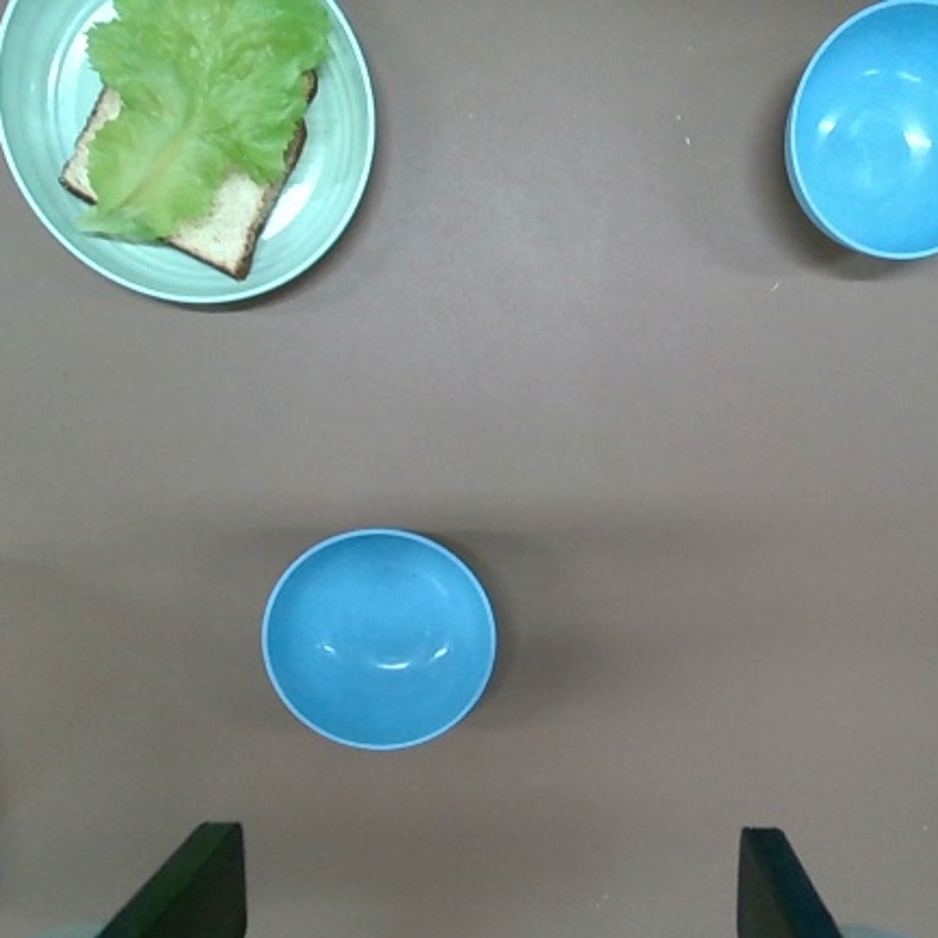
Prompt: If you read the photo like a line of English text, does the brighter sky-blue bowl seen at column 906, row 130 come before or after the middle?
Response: After.

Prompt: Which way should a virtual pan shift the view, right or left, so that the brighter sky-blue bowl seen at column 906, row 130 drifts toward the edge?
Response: Left.

